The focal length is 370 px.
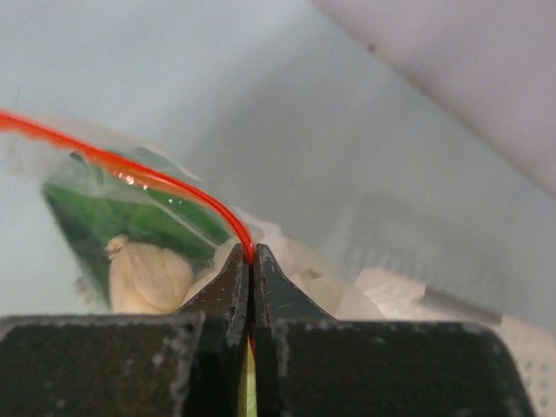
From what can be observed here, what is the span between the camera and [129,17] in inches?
18.03

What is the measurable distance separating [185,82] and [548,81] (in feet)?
1.41

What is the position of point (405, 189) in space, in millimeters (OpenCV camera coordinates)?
(159, -24, 482)

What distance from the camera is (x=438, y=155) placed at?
0.52m

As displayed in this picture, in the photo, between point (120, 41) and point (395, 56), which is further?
point (395, 56)

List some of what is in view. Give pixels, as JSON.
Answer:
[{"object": "red-orange zipper", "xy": [144, 173]}]

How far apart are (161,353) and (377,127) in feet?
1.66

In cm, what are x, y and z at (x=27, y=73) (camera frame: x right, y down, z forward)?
(-28.1, -15.2, 39.8)

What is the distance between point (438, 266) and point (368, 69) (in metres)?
0.28

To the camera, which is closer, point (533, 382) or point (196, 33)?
point (533, 382)

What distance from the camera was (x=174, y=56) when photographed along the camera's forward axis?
45.7 cm

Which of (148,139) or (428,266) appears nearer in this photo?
(148,139)

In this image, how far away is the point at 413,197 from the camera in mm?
481

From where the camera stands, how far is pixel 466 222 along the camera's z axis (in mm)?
490

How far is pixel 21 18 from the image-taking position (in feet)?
1.37

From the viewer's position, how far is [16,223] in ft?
1.13

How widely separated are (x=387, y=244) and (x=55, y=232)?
1.185 ft

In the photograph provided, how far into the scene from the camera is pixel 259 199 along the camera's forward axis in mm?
423
